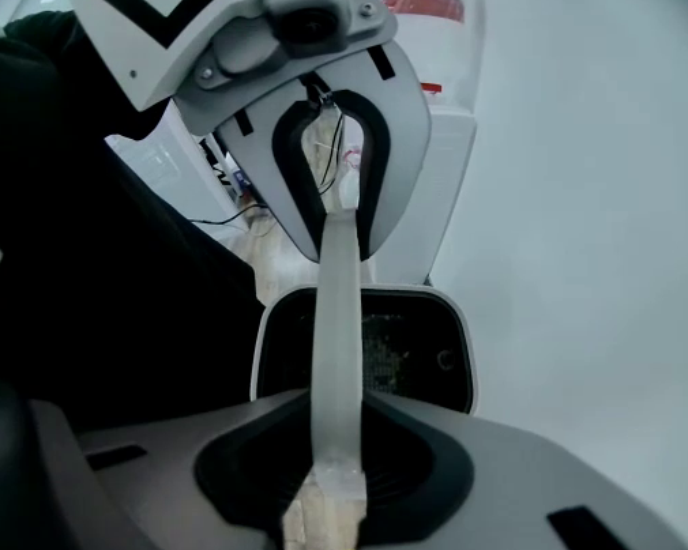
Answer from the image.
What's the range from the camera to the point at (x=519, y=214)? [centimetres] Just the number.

36.9

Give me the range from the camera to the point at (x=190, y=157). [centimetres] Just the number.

108.1

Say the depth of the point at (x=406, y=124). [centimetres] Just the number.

7.8

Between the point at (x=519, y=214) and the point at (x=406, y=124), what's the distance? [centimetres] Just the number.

46.8

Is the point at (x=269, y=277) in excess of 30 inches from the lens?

yes

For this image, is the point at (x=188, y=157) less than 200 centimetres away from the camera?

yes

